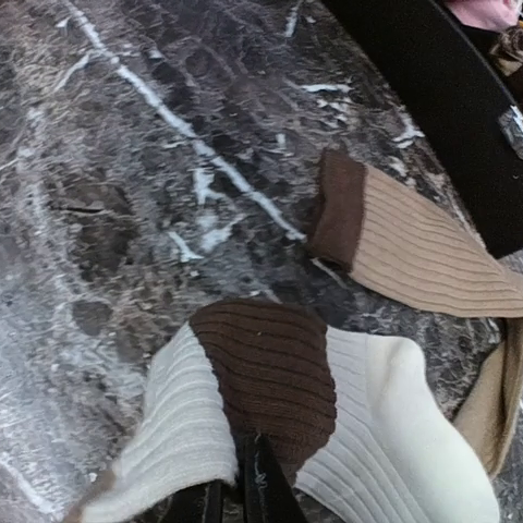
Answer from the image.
<question>To move the cream sock at pixel (390, 430) away from the middle of the image, do I slide it right or left?</question>
<answer>Right</answer>
<question>Compared with the spot now at the image centre, does the cream sock at pixel (390, 430) slip out of the picture earlier or later when the camera turns left?</question>
<answer>Earlier</answer>
<question>Panning which way, left or right, would bring the tan sock at pixel (417, 251) through the centre of the view before it exits?</question>
<answer>Right</answer>
